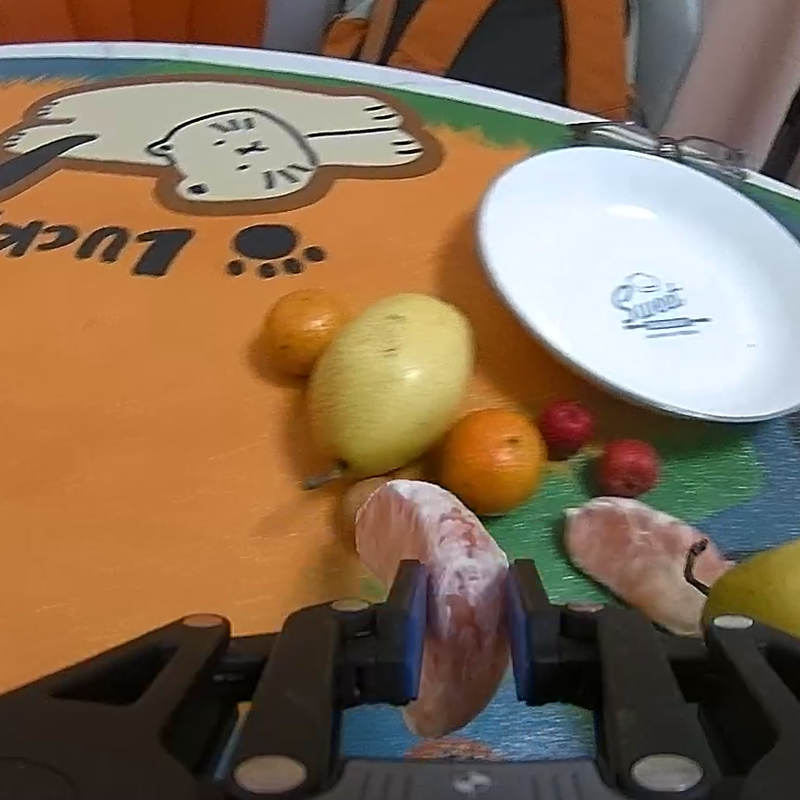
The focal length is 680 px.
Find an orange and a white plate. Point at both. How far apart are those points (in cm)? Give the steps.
Orange: pixel (494, 451), depth ≈ 25.7 cm
White plate: pixel (640, 266), depth ≈ 37.9 cm
Difference across the image ≈ 13.5 cm
Depth difference = 37.9 - 25.7 = 12.2 cm
Total distance = sqrt(difference across the image^2 + depth difference^2) = sqrt(13.5^2 + 12.2^2) = 18.2 cm
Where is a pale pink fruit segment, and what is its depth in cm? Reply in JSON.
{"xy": [408, 521], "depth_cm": 17.2}
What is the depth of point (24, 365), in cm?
28.4
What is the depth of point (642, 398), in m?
0.28
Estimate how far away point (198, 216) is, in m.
0.36
